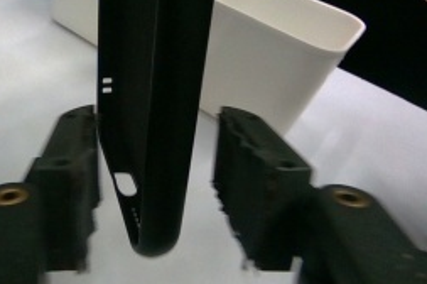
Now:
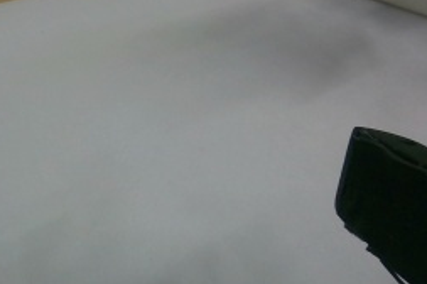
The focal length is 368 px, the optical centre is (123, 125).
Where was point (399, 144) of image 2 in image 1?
on the gripper
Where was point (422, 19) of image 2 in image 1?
hidden
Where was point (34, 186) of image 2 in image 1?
out of view
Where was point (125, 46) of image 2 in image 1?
out of view
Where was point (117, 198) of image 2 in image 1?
out of view
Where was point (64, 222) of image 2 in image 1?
out of view
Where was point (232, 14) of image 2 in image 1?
out of view
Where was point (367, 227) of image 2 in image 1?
on the gripper
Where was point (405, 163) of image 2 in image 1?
on the gripper
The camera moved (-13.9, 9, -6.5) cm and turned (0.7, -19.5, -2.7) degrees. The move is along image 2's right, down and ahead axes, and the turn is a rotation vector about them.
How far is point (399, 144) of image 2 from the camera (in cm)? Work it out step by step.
Match in image 1: it moves with the camera, so can't triangulate
Depth ~ 7.7 cm
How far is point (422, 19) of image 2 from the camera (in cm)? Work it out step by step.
Match in image 1: hidden, so can't triangulate
Depth ~ 35.6 cm
